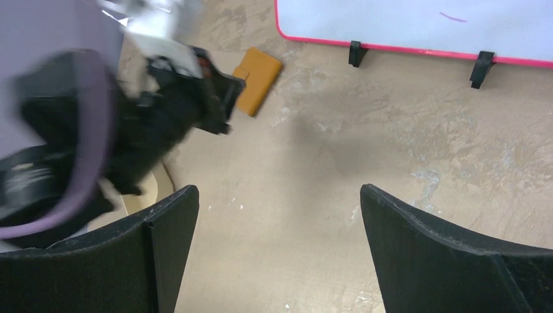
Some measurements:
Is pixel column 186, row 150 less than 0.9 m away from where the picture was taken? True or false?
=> True
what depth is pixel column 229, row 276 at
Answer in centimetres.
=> 46 cm
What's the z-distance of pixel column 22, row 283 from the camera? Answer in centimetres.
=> 5 cm
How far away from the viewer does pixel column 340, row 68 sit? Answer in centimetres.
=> 42 cm
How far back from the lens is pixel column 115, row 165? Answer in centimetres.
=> 24 cm
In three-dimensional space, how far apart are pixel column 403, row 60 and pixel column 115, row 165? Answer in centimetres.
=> 36 cm
